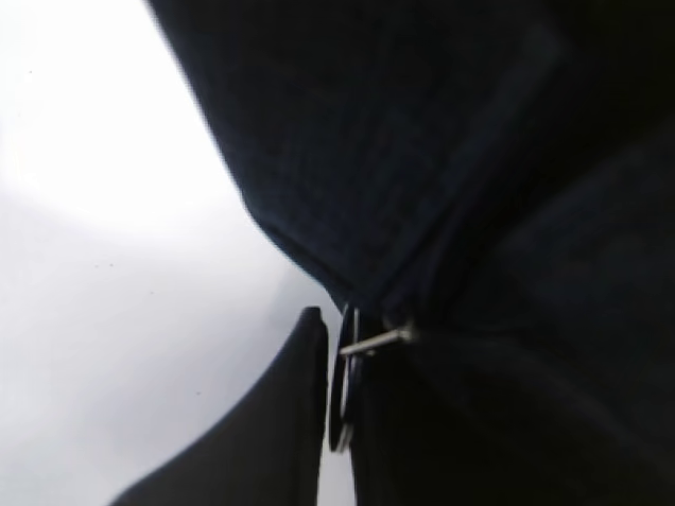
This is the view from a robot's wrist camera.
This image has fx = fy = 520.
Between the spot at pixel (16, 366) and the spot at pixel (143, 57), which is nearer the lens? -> The spot at pixel (16, 366)
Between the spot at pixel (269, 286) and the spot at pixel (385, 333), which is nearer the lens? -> The spot at pixel (385, 333)
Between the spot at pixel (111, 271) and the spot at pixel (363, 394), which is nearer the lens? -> The spot at pixel (363, 394)
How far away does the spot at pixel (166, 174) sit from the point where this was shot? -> 0.208 m
